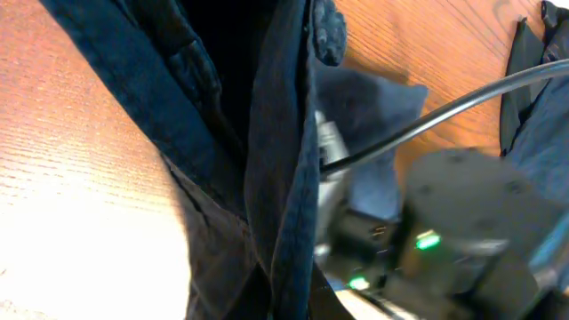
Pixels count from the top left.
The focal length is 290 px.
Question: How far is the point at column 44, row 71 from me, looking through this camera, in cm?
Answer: The depth is 21.4 cm.

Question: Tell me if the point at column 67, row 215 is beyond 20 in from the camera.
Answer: No.

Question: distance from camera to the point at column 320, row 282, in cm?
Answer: About 7.1 cm from the camera.

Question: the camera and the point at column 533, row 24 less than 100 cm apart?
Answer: Yes.

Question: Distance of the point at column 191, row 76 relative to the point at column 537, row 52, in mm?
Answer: Around 647 mm, point to point.

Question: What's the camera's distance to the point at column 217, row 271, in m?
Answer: I'd estimate 0.267 m.

